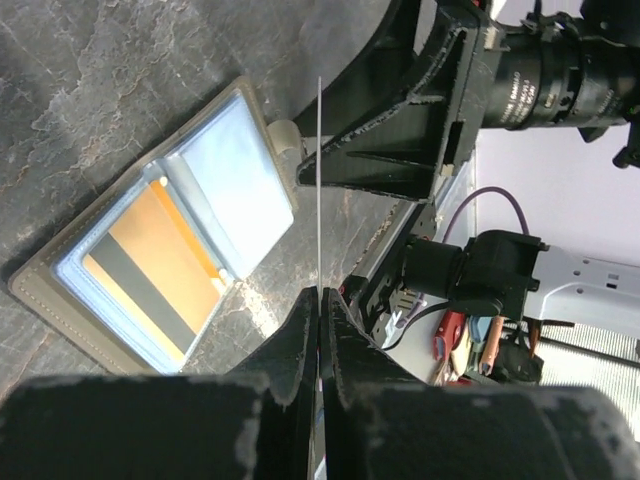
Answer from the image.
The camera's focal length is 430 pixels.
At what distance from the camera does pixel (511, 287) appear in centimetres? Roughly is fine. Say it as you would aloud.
Forty-two centimetres

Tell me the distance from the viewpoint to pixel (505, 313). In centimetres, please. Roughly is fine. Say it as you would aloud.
Forty-three centimetres

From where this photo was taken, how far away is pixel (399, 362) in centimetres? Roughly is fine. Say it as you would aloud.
Sixty centimetres

